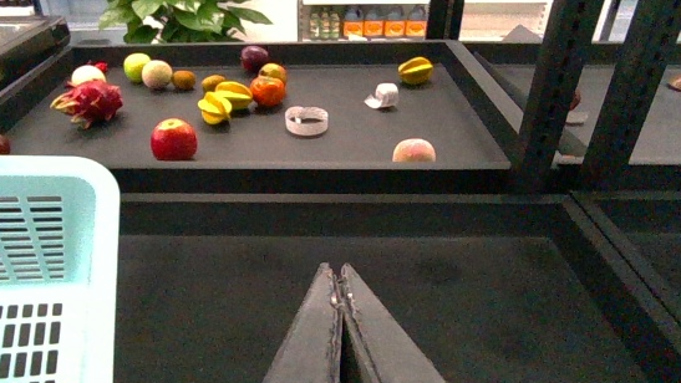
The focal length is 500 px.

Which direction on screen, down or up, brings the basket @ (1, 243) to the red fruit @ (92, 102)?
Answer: up
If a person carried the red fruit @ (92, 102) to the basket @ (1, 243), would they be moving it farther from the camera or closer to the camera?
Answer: closer
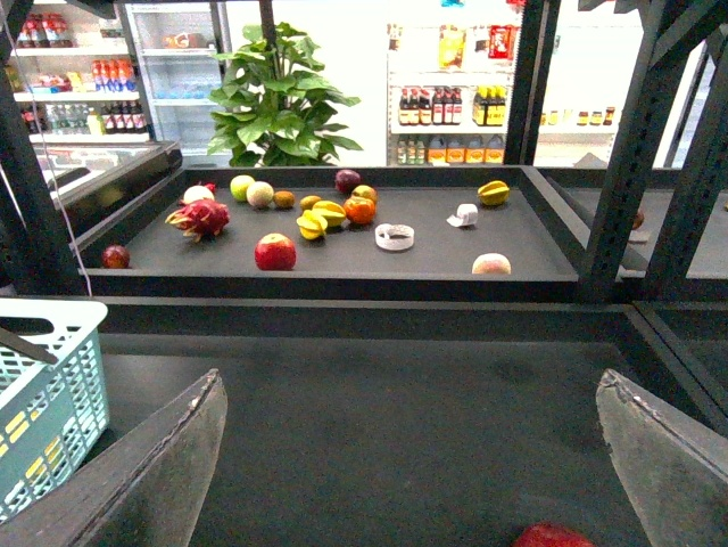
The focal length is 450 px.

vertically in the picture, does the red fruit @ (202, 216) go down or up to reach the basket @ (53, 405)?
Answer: down
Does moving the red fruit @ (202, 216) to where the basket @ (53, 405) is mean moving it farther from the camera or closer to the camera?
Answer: closer
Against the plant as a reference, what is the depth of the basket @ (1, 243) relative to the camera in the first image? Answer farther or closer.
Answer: closer
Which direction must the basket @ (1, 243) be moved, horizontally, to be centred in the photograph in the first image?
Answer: right
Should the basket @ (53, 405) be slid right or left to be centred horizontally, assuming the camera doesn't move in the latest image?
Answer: right
